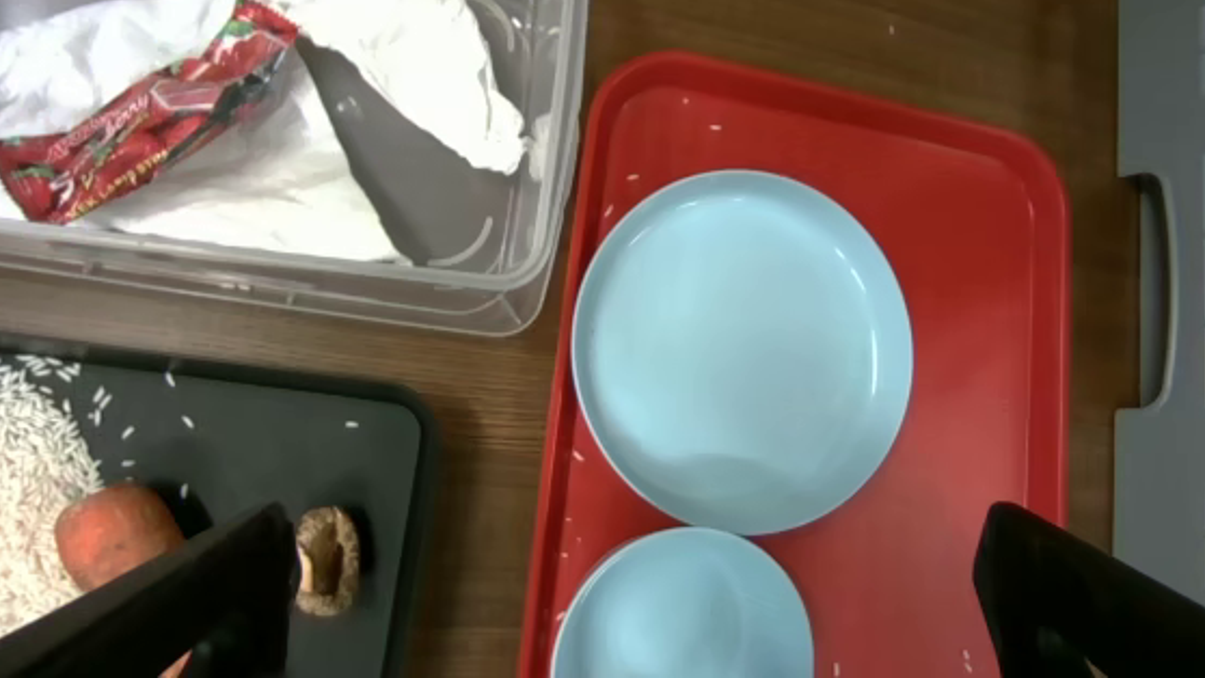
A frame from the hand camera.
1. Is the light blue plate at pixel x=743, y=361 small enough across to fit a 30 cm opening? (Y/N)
Y
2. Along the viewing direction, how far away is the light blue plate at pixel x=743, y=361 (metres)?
0.373 m
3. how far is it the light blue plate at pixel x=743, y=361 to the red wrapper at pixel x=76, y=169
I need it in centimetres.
30.8 cm
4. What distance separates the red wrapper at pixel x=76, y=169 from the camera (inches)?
10.9 in
